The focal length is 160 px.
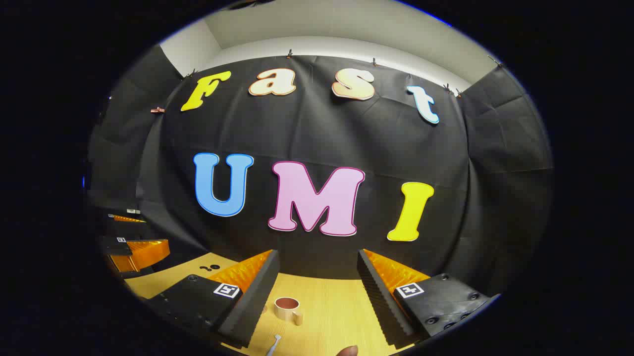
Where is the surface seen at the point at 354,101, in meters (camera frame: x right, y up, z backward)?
(0.162, 0.408, -0.606)

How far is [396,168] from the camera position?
1.889 feet

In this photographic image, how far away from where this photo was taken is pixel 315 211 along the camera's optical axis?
1.896ft

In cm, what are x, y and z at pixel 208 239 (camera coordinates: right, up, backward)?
(-57.0, -33.7, -63.7)

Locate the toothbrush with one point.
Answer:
(272, 349)

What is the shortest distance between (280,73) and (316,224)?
83.6 cm

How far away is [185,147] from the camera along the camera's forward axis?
0.548 meters

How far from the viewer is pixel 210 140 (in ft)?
1.913

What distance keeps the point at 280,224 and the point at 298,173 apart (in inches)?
9.21

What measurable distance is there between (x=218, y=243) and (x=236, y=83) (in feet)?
3.123

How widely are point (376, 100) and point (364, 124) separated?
18.2 centimetres

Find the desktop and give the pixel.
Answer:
(332,306)

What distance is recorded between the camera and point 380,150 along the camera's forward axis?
583mm

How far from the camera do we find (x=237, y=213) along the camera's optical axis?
1.948 ft

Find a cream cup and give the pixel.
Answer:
(288,308)

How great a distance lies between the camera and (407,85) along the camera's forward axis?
631 millimetres

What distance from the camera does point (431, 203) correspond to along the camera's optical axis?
562mm
